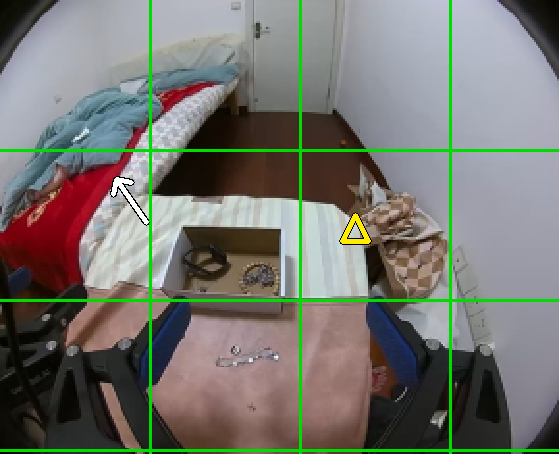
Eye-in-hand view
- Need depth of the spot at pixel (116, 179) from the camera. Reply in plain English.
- Close to 49.8 cm.
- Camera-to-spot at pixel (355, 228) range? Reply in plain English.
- The camera is 41.9 cm from the spot at pixel (355, 228).
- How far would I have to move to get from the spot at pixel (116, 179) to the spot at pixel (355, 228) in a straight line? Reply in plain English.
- That's roughly 66.9 cm.
